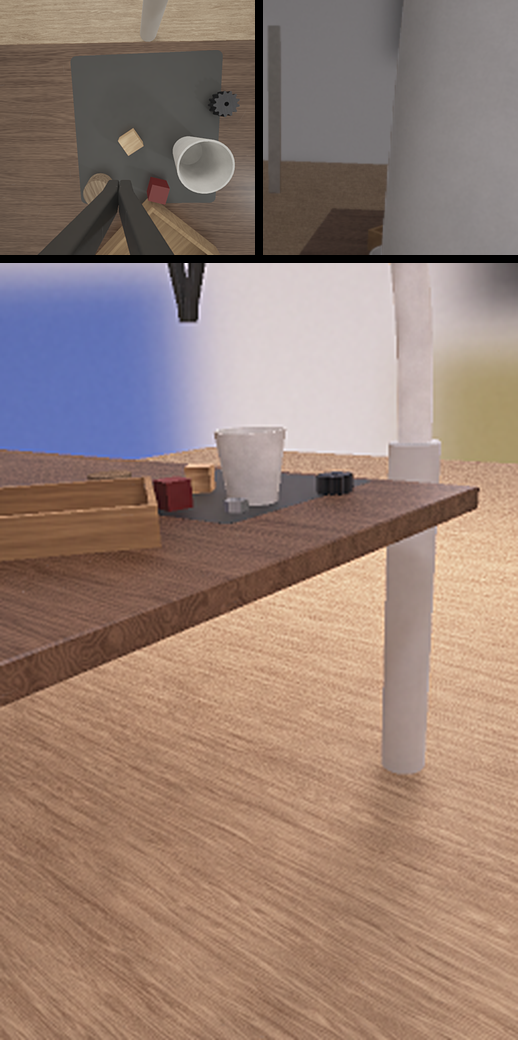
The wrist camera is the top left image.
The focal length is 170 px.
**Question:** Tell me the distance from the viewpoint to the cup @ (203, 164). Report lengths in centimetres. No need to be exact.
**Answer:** About 33 cm from the camera.

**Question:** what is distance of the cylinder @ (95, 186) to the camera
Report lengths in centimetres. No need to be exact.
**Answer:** Roughly 33 cm from the viewpoint.

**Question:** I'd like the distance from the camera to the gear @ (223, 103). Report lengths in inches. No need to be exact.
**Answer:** Close to 12 in.

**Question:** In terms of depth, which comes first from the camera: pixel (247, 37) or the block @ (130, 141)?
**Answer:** The block @ (130, 141).

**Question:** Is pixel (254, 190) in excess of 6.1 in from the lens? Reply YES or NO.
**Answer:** YES

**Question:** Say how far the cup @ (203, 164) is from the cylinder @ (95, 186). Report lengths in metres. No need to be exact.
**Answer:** Estimated: 0.22 m.

